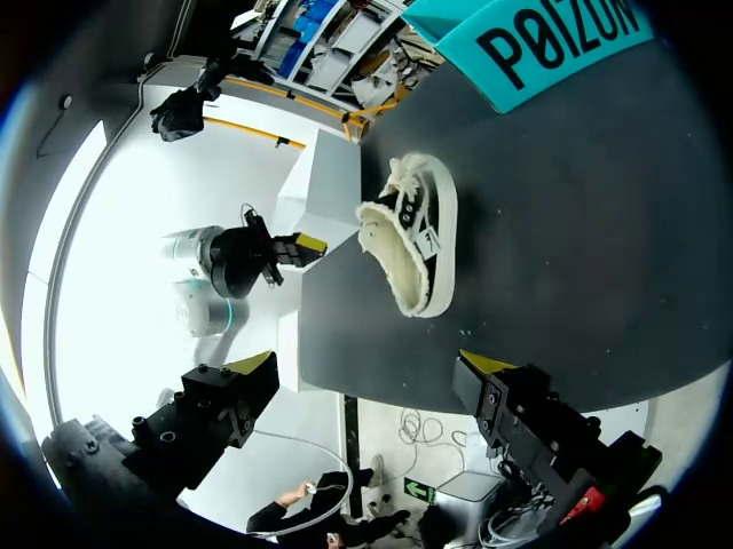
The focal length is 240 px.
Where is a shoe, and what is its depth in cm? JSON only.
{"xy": [408, 225], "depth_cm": 29.5}
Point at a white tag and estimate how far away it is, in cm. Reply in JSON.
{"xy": [426, 240], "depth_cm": 30.2}
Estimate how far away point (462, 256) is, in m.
0.314
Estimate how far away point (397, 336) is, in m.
0.393
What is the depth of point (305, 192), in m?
0.835
